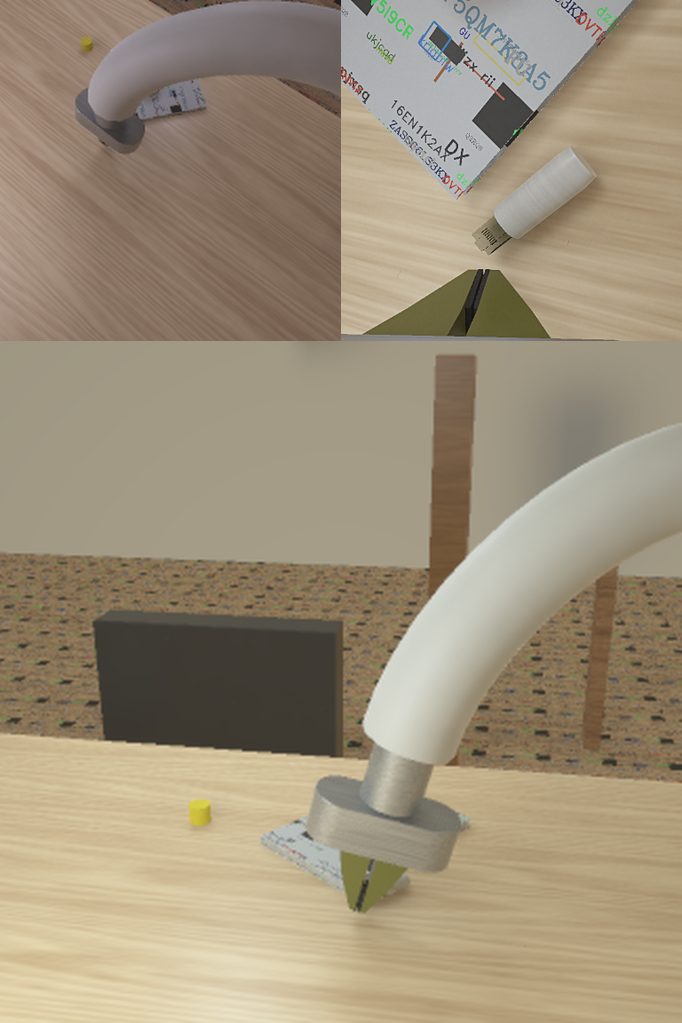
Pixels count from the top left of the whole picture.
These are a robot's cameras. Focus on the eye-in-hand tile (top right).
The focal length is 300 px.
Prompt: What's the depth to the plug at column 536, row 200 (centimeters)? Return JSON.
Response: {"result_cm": 11.3}

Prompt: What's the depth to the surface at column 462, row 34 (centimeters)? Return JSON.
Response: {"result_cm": 11.5}

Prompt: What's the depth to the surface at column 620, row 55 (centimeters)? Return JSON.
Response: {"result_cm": 10.7}

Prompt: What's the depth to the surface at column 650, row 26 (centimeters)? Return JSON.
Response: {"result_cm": 10.2}

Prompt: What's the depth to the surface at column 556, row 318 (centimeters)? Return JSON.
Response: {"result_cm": 13.3}

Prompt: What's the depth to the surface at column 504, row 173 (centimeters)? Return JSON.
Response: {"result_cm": 12.9}

